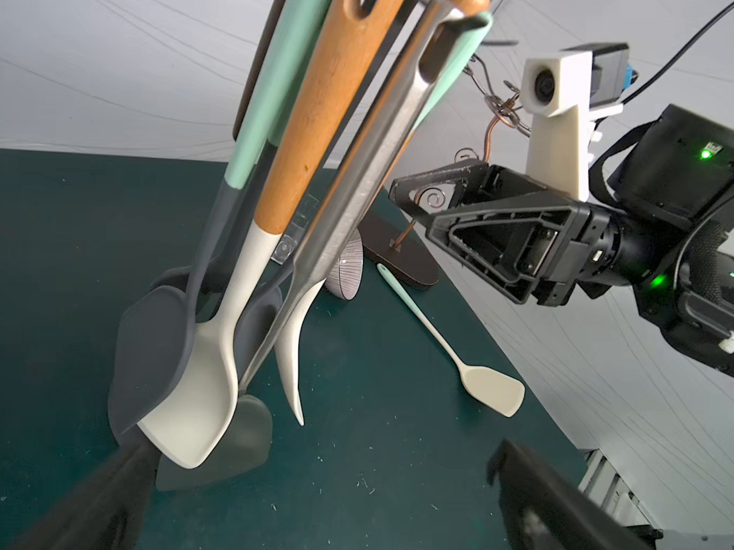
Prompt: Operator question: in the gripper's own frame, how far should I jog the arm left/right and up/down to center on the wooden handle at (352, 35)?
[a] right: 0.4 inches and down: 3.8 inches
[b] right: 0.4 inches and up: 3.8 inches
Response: b

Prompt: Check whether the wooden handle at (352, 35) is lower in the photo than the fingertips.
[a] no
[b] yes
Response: a

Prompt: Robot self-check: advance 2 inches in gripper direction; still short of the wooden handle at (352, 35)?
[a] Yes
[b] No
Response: a

